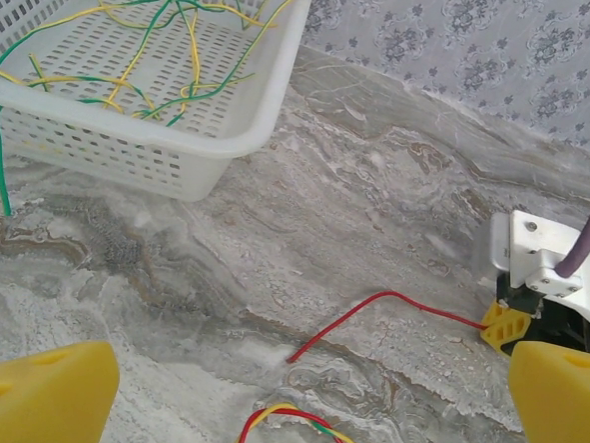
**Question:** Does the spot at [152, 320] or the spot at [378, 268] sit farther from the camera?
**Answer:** the spot at [378, 268]

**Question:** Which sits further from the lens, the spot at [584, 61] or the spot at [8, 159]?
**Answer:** the spot at [584, 61]

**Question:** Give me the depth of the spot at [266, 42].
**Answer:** approx. 0.441 m

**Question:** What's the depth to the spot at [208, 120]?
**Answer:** approx. 0.371 m

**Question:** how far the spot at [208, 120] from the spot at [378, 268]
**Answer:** approx. 0.208 m

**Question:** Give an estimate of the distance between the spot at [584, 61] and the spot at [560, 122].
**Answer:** approx. 0.092 m

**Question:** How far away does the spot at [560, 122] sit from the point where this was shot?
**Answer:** approx. 0.542 m

